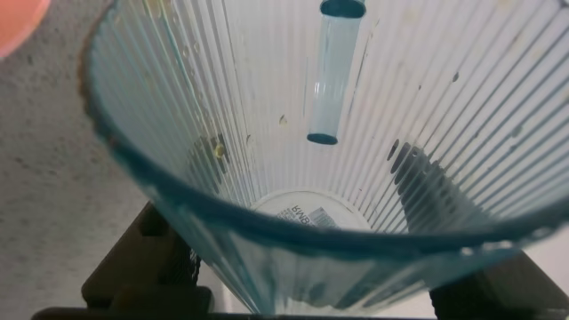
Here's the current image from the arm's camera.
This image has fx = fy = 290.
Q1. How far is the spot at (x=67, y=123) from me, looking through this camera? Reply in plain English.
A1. The spot at (x=67, y=123) appears at a camera distance of 199 millimetres.

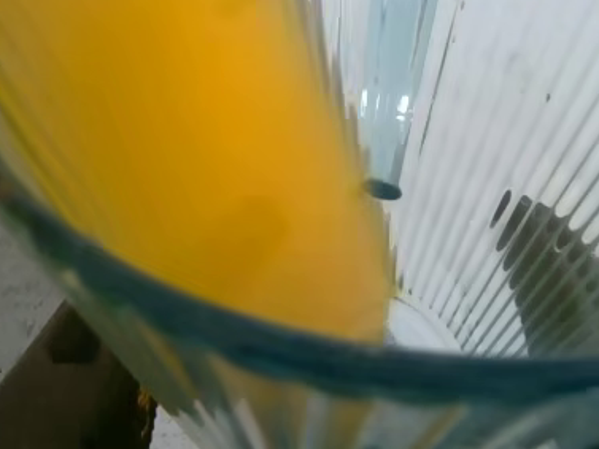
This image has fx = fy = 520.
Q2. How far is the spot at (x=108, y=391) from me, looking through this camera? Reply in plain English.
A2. The spot at (x=108, y=391) appears at a camera distance of 74 millimetres.

